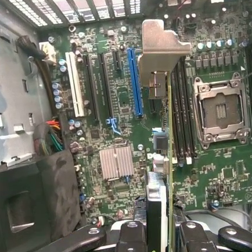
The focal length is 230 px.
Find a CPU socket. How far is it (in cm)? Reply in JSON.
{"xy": [220, 112], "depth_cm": 32.5}
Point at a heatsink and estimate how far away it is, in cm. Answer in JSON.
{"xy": [116, 162], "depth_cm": 32.6}
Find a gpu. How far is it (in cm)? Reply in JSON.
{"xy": [159, 199], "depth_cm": 12.4}
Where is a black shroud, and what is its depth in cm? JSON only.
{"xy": [19, 211], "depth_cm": 19.9}
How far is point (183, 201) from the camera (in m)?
0.339
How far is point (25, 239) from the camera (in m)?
0.199
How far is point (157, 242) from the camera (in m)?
0.122
